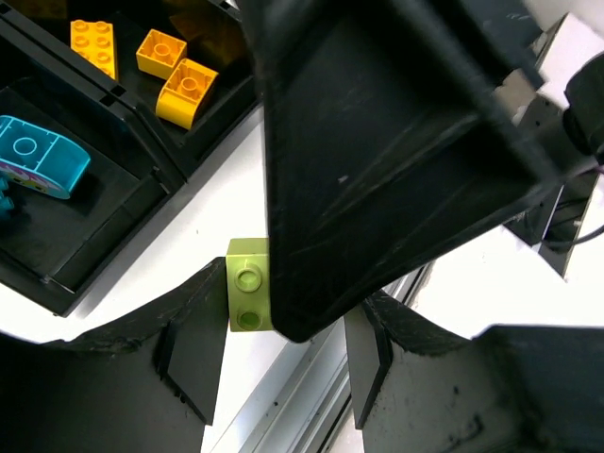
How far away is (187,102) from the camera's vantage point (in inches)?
11.99

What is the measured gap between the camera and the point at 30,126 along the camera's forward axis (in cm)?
24.1

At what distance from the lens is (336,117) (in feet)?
0.259

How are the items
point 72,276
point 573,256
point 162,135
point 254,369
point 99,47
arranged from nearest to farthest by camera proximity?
point 72,276 < point 162,135 < point 254,369 < point 99,47 < point 573,256

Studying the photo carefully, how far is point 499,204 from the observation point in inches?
3.24

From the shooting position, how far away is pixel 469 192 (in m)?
0.086

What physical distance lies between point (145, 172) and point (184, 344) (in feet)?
0.703

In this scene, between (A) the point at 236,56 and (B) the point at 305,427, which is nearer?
(B) the point at 305,427

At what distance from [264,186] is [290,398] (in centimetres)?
17.2

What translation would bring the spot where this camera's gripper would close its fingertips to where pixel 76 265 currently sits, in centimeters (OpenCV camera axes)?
(-13.2, 0.5, 7.7)

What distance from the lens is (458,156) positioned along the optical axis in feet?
0.271

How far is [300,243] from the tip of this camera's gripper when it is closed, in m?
0.059

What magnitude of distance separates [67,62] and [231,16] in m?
0.120

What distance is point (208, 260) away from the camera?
287 millimetres

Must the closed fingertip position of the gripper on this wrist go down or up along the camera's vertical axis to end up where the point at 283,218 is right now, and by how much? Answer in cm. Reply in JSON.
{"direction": "up", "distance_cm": 1.9}

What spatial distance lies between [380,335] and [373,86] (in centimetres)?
5.2

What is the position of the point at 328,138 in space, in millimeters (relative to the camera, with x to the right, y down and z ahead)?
(6, -20, 81)

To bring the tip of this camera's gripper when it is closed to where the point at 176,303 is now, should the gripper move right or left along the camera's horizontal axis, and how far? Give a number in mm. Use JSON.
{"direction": "left", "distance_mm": 27}

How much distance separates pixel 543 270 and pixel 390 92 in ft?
1.200

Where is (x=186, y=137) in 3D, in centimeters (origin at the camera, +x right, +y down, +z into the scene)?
(-8.4, -6.8, 26.9)

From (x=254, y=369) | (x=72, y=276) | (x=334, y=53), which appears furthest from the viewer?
(x=254, y=369)

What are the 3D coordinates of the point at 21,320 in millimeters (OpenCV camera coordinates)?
(-186, 60, 242)

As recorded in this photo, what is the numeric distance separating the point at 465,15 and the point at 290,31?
3.7 cm

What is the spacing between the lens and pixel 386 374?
2.88 inches

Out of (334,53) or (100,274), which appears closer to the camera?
(334,53)

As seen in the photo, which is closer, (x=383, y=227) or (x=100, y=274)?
(x=383, y=227)

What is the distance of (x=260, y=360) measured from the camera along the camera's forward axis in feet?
0.895
